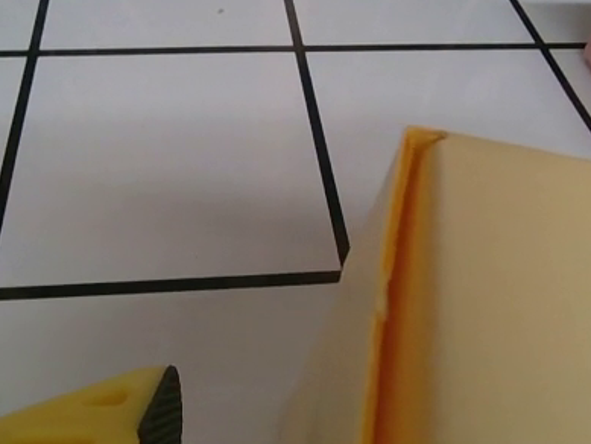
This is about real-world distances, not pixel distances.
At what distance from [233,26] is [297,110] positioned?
0.052 m

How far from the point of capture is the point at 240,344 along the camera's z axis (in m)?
0.156

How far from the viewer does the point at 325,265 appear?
0.566 ft

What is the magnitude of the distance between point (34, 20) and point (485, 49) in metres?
0.178

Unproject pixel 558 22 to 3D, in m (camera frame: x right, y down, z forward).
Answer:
(0.112, -0.085, 0.256)

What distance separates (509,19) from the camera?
0.253m

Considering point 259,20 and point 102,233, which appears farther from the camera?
point 259,20

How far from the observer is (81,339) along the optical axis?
151mm

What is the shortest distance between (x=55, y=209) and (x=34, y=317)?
0.114 feet

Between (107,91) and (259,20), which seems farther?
(259,20)

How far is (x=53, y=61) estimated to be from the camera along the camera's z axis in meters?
0.210

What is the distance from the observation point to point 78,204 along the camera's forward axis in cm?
17.5

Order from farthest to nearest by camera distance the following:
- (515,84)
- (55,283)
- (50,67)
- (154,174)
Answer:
(515,84) → (50,67) → (154,174) → (55,283)

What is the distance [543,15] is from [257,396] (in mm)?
205

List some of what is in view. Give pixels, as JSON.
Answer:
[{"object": "box", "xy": [562, 342]}]

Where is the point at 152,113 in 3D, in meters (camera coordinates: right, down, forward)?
(-0.049, -0.037, 0.200)

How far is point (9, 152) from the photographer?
7.21 inches

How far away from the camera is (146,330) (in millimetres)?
155
